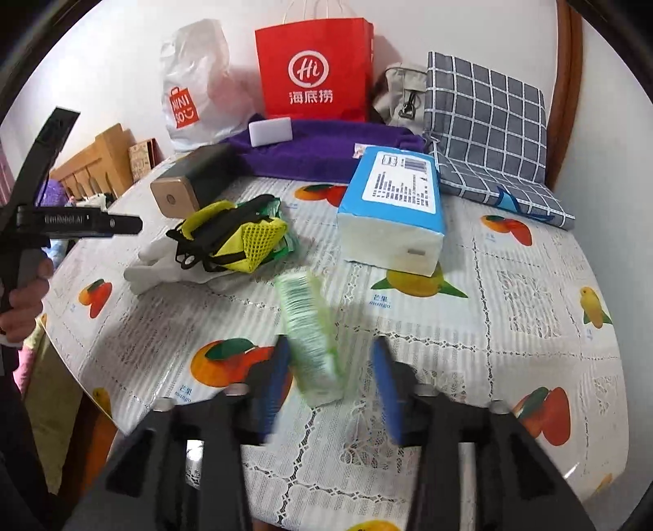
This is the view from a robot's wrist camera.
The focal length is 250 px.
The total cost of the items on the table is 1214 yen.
Q: So is the grey pouch located at (402, 96) further from the camera than 30 cm, would you say? Return a boolean.
A: True
Q: Who's farther from the camera here, the small green tissue pack located at (312, 339) or the blue tissue pack located at (392, 213)? Tell me briefly.
A: the blue tissue pack
Q: Estimate the camera's range to the checked cushion located at (486, 127). Use centimeters. Round it. Tell me briefly.
A: Approximately 33 cm.
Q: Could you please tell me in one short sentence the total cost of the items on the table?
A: The total cost is 1214 yen.
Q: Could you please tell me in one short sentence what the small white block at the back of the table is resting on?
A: The small white block is resting on the folded purple cloth.
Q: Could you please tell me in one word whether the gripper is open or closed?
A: Open
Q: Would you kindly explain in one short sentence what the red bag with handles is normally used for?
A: It is normally used for carrying shopping or other items.
